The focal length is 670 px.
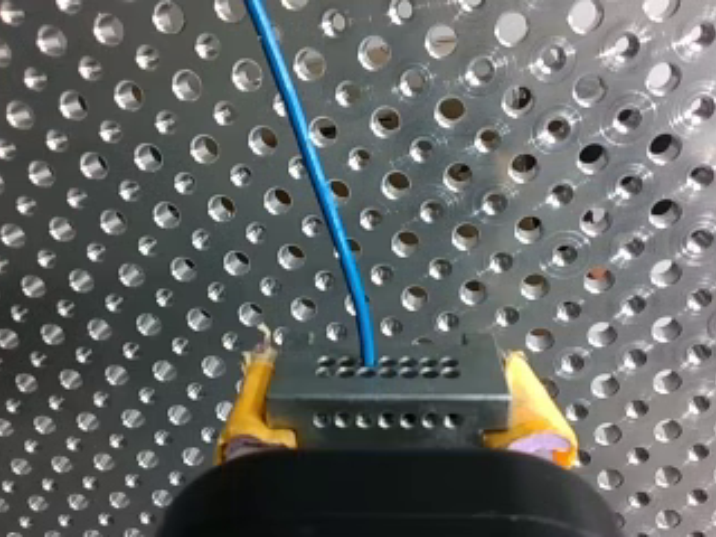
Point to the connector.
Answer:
[381, 381]

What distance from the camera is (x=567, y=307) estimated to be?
22.5 cm

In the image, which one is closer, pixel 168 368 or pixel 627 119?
pixel 627 119

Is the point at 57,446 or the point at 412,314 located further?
the point at 57,446

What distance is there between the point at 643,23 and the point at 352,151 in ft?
0.296

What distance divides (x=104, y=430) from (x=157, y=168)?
0.381ft

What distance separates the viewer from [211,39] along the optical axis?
0.210m

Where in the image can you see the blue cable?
[318, 177]

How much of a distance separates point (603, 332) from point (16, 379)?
0.225 metres

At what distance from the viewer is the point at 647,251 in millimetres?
211

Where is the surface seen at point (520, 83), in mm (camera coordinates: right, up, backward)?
(48, 54, -198)

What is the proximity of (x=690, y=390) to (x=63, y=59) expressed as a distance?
0.763 feet

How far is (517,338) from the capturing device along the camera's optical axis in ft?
0.754

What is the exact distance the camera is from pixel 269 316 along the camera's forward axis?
243mm

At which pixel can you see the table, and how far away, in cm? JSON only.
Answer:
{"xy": [638, 168], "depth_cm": 20.1}

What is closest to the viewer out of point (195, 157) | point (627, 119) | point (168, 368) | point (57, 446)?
point (627, 119)

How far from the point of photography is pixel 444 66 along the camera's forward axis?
0.200 m

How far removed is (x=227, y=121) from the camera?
0.219 meters

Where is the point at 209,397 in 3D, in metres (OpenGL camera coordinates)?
(-0.057, -0.050, -0.261)

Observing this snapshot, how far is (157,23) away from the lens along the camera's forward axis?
0.209 meters
